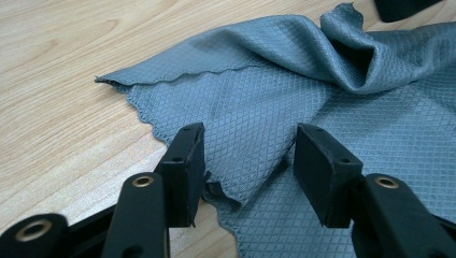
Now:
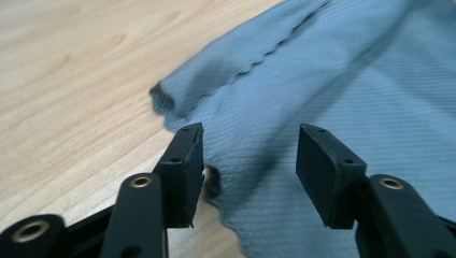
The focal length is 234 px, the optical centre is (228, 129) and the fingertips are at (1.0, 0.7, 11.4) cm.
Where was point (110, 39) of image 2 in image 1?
[102, 23]
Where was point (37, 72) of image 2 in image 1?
[18, 56]
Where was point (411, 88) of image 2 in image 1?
[429, 93]
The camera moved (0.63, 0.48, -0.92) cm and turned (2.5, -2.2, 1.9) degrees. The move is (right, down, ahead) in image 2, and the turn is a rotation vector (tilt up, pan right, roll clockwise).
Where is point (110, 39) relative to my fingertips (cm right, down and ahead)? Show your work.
Same point in image 1: (102, 23)
Lens distortion: small
Corrected for the turn = (102, 23) rotated by (-2.5, 2.2, -1.9) degrees = (112, 41)
Shift in x = 112 - 110 = 2 px, too small to triangulate
Estimated depth ≈ 18.3 cm
Right of the camera = (x - centre x) · depth / focal length = (110 - 228) · 18.3 / 234 = -9.2 cm
Down from the camera = (y - centre y) · depth / focal length = (39 - 129) · 18.3 / 234 = -7.0 cm
From the fingertips = (right, down, depth) - fingertips = (-9.2, -7.0, 18.3) - (1.0, 0.7, 11.4) = (-10.2, -7.7, 6.9) cm
If I closed now, would that point be between the fingertips? no
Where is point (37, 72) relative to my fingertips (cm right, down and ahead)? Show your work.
Same point in image 1: (18, 56)
Lens distortion: small
Corrected for the turn = (18, 56) rotated by (-2.5, 2.2, -1.9) degrees = (34, 76)
Shift in y = 76 - 72 = 4 px, too small to triangulate
Estimated depth ≈ 16.5 cm
Right of the camera ≈ -13.6 cm
Down from the camera ≈ -4.1 cm
From the fingertips = (right, down, depth) - fingertips = (-13.6, -4.1, 16.5) - (1.0, 0.7, 11.4) = (-14.6, -4.8, 5.1) cm
If I closed now, would that point be between the fingertips? no
